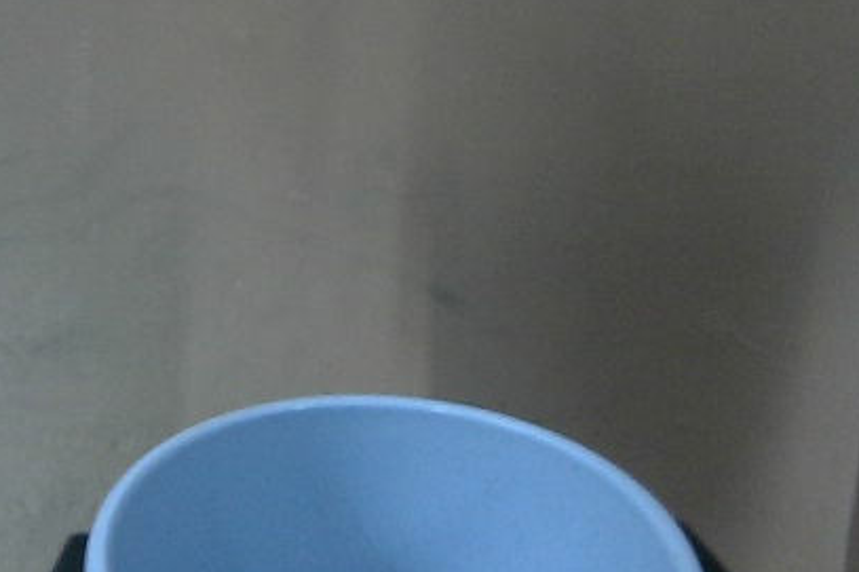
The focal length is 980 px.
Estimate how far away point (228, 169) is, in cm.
22.6
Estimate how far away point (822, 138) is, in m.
0.225
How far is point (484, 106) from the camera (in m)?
0.224
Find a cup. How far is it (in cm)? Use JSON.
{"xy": [321, 554], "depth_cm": 16.7}
